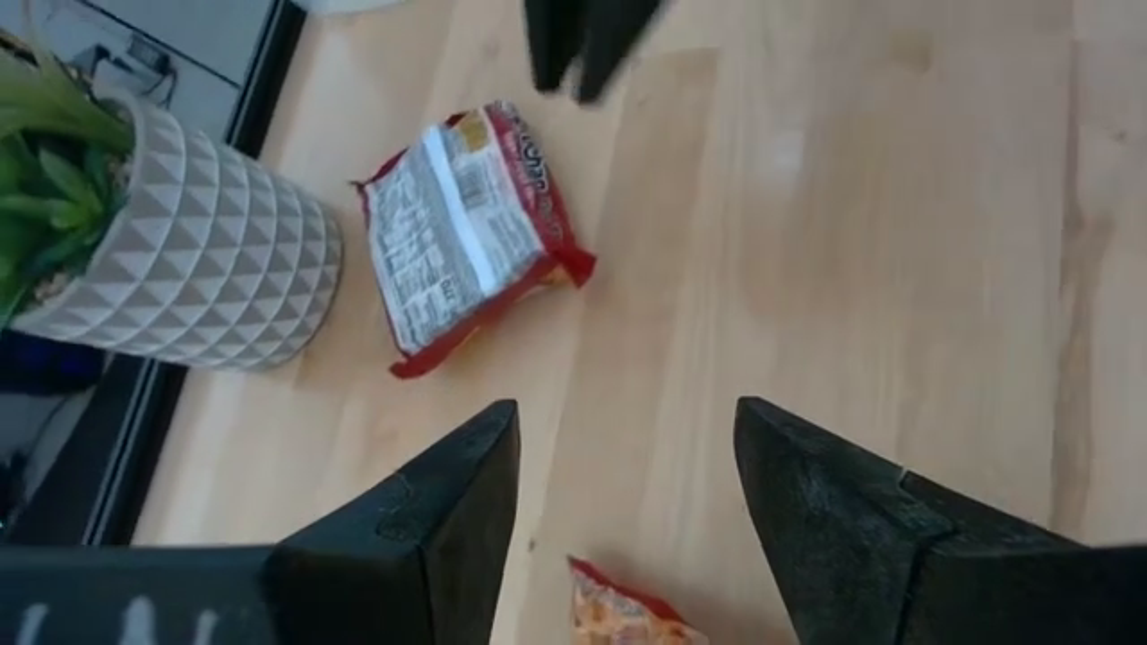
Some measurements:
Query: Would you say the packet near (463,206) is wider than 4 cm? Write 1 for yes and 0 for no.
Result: 1
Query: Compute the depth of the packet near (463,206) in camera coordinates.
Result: Around 28.6 cm.
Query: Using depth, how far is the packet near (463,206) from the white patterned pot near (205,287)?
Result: My estimate is 13.8 cm.
